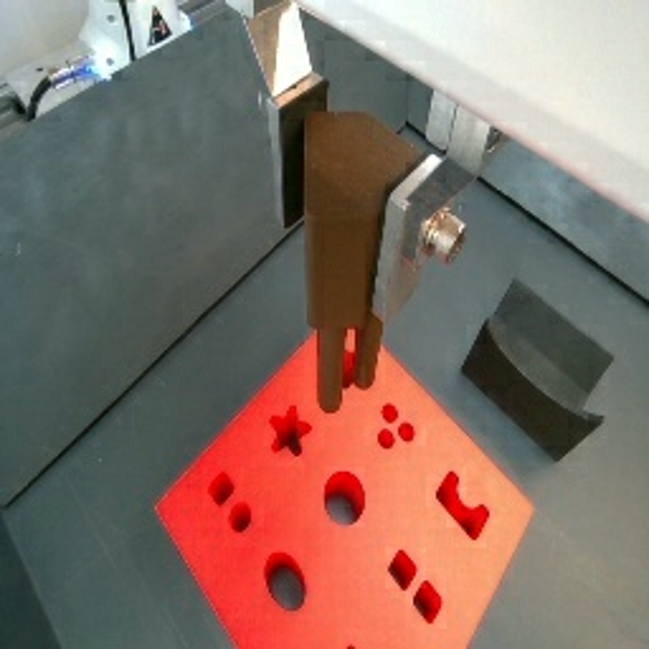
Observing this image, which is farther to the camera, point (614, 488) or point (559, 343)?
point (559, 343)

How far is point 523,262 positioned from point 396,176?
47.8cm

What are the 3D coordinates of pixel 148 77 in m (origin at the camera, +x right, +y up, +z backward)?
(-0.172, 0.192, -0.402)

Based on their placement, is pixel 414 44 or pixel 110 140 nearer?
pixel 414 44

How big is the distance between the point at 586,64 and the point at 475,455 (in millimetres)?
334

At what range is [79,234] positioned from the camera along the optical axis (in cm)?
37.2

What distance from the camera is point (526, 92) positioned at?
6.5cm

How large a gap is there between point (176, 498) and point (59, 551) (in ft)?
0.410

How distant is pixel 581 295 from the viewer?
50.5 cm

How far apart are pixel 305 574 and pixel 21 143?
1.154ft

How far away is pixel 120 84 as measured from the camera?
0.383 m

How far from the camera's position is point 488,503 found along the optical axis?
33.8 centimetres

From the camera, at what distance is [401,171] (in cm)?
12.2

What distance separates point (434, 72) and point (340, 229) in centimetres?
4.5

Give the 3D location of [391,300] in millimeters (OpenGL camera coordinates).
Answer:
(24, 7, -129)

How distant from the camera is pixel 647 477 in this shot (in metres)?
0.403

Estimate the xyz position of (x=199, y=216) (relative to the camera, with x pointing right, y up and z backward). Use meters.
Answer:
(-0.134, 0.095, -0.452)

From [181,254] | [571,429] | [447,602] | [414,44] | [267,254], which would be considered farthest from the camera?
[267,254]

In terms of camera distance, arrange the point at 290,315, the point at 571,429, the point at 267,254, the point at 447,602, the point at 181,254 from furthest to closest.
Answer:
the point at 267,254 → the point at 290,315 → the point at 181,254 → the point at 571,429 → the point at 447,602

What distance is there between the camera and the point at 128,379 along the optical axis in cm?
42.0

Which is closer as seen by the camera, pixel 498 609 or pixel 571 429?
pixel 498 609

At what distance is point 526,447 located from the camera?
41.3 centimetres

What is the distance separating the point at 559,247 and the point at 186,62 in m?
0.504
